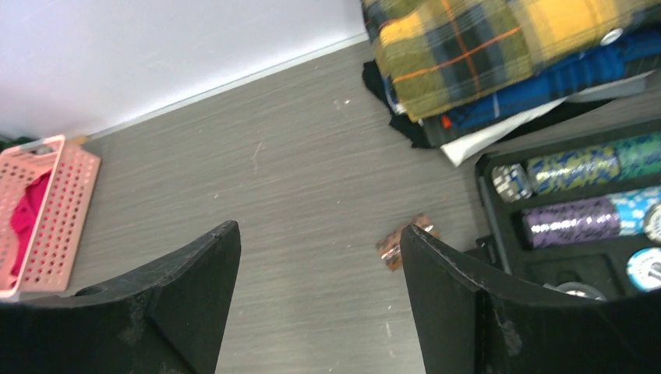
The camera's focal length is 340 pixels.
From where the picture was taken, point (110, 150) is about 70.7 centimetres away.
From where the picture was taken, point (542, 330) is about 5.4 centimetres away.
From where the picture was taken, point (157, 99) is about 67.8 centimetres away.
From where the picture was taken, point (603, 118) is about 38.1 centimetres away.
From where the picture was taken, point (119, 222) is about 62.1 centimetres away.
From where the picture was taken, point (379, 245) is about 39.4 centimetres away.
